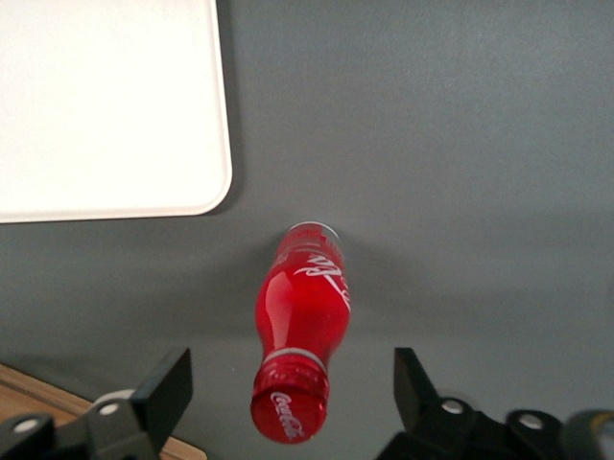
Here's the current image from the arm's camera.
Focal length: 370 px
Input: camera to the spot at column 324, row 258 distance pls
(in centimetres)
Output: 20.8 centimetres
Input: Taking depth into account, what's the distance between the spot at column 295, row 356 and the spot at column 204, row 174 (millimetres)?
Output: 191 millimetres
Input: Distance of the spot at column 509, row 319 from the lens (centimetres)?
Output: 31.6 centimetres
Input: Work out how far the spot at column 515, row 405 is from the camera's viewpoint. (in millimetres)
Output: 337 millimetres
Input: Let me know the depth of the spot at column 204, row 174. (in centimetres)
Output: 28.6 centimetres
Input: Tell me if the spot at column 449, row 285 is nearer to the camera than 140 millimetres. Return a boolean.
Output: false
